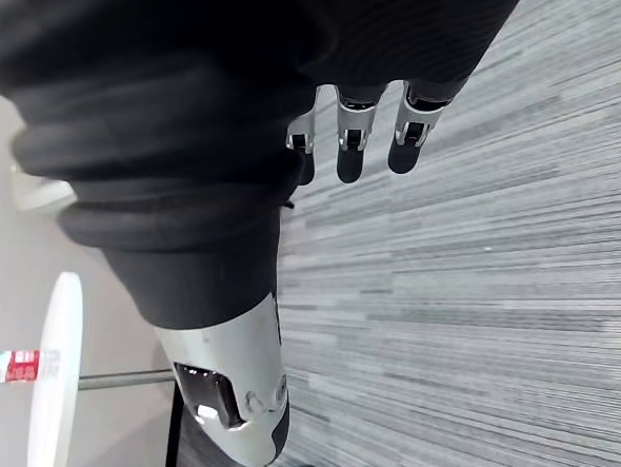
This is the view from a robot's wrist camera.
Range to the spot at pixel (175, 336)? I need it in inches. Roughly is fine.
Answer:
3
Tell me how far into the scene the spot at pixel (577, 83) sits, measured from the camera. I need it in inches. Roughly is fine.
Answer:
22
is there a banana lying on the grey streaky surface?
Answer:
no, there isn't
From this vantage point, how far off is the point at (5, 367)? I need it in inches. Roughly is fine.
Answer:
26
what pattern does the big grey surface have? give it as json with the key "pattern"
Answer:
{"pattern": "streaky lines"}
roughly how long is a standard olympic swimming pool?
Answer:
an olympic pool is 50 metres long.
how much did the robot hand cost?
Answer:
can't tell from the photo
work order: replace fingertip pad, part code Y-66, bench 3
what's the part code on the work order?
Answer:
Y-66
